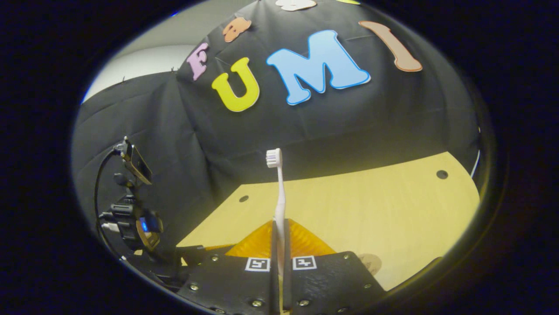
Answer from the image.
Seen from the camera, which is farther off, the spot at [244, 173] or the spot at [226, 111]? The spot at [244, 173].
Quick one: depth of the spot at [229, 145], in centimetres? 88.9 cm.
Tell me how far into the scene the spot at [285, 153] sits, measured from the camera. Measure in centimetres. 70.1 cm.
